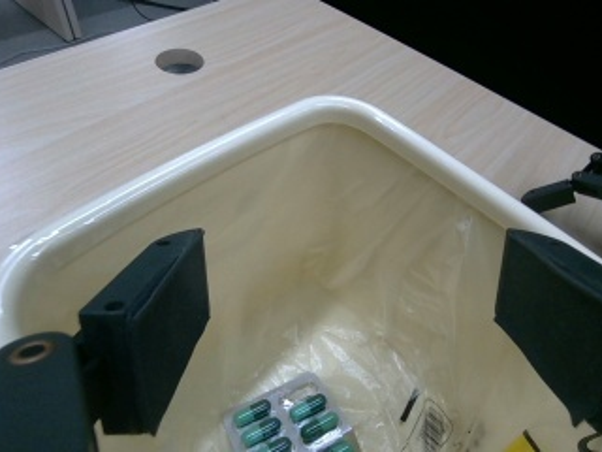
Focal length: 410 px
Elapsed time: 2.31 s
How much distance separates the camera from pixel (345, 245) (cm)?
Answer:
23.3 cm
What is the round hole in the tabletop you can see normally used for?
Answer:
Passing cables through the desk
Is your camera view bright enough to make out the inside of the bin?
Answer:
Yes, the lighting is good enough to see the inside of the bin, though the image is a little soft.
I need the actual distance from the pack located at (288, 424) to pixel (367, 172), not the on-screen one. Report lengths in cm.
Answer:
14.4 cm
Pixel (345, 245) is how far from pixel (365, 185) (cm)?
Answer:
4.8 cm
The pack located at (288, 424) or pixel (367, 172), which one's closer?
Answer:
Pixel (367, 172)
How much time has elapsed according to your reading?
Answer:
The elapsed time is 2.31 s.
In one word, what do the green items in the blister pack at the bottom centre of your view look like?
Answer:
Capsules
